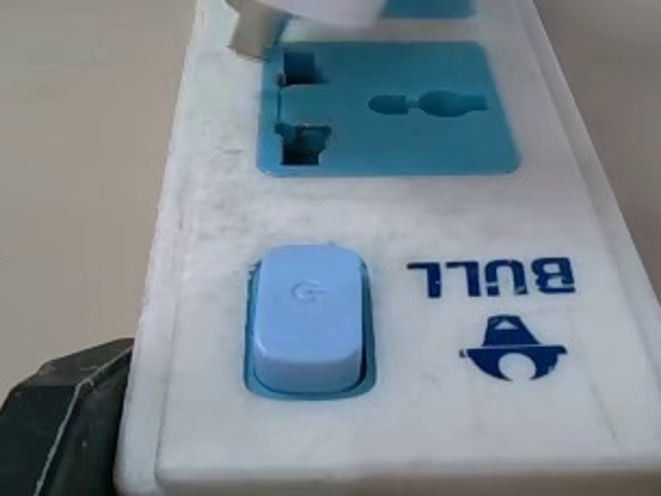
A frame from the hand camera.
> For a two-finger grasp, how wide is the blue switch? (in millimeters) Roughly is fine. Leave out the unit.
11
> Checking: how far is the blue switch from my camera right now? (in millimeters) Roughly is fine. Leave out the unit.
79
